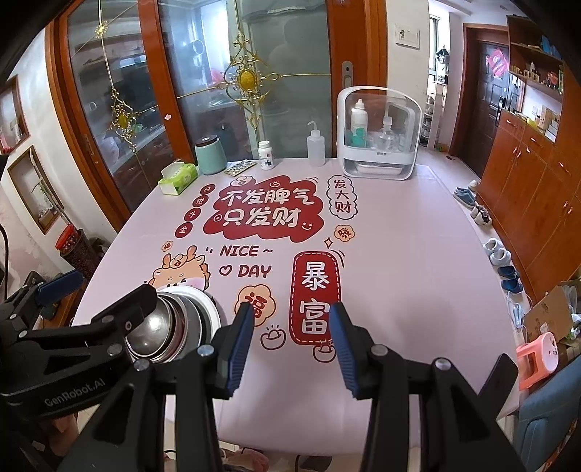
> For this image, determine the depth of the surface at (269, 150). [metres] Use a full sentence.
The surface at (269, 150) sits 0.704 m from the camera.
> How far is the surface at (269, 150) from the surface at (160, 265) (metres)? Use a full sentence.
distance from the surface at (269, 150) to the surface at (160, 265) is roughly 0.505 m
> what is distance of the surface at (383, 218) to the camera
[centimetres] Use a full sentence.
Along the camera's viewing axis, the surface at (383, 218) is 54.5 cm out.
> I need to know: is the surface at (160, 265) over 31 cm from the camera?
Yep.
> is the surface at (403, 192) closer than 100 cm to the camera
Yep.
